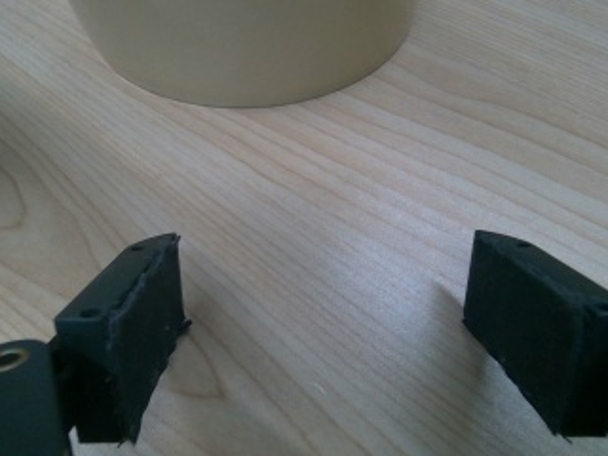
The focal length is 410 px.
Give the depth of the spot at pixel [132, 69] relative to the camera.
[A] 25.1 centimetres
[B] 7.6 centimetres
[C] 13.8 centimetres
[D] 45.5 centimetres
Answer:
[C] 13.8 centimetres
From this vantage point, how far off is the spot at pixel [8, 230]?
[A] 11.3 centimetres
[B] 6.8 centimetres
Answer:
[A] 11.3 centimetres
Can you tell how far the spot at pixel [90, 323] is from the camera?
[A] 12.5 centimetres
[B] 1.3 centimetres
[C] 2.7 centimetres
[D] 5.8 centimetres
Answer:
[D] 5.8 centimetres
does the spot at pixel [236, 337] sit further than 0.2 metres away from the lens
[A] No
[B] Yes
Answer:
[A] No
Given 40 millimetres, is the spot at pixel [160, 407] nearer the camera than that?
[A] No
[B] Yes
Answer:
[A] No
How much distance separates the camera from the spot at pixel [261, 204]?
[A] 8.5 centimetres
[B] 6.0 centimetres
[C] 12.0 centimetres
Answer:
[C] 12.0 centimetres
